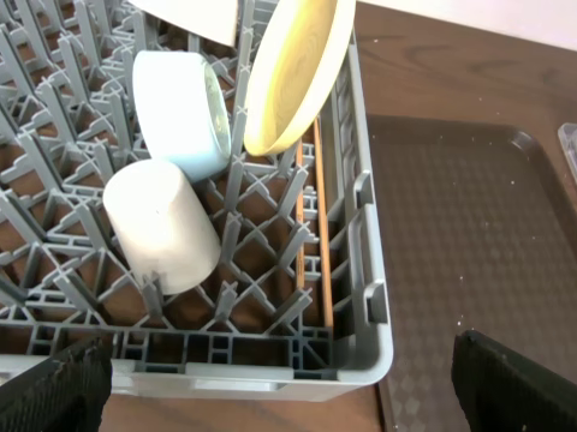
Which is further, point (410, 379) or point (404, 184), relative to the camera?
point (404, 184)

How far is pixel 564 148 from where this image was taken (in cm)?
55.7

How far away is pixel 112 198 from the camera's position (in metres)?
0.260

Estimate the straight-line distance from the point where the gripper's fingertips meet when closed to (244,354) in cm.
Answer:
25.3

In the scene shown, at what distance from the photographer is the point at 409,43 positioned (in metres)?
0.596

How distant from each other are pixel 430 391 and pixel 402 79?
40.4cm

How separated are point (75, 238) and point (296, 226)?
19.5 cm

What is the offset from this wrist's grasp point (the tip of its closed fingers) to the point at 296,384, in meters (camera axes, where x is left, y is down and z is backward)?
(-0.008, 0.074, -0.154)

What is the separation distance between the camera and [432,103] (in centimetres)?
54.3

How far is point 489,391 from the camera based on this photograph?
76 mm

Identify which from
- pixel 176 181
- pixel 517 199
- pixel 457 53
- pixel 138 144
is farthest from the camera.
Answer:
pixel 457 53

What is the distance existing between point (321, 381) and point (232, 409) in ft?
0.356

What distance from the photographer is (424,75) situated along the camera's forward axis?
570 mm

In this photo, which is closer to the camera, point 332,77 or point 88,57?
point 332,77

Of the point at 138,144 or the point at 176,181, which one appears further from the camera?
the point at 138,144

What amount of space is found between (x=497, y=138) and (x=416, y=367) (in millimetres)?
339

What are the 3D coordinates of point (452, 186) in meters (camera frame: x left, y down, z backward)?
(-0.197, -0.035, -0.475)

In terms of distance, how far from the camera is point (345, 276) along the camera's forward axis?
353 mm

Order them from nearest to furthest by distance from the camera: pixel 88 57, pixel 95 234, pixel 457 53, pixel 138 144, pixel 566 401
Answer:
1. pixel 566 401
2. pixel 95 234
3. pixel 138 144
4. pixel 88 57
5. pixel 457 53

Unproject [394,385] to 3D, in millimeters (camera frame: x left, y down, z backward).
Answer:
(-95, 152, -350)

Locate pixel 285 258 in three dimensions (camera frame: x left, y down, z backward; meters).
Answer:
(0.003, 0.038, -0.351)

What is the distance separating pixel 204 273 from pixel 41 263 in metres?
0.148

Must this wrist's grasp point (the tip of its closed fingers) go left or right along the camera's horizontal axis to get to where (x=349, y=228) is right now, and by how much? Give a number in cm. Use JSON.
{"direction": "right", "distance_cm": 5.7}

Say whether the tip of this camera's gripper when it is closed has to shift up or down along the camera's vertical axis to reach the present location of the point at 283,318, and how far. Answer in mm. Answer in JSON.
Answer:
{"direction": "down", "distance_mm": 54}

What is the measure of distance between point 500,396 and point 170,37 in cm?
50.3

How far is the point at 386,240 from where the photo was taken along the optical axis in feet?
1.374

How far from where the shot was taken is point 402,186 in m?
0.458
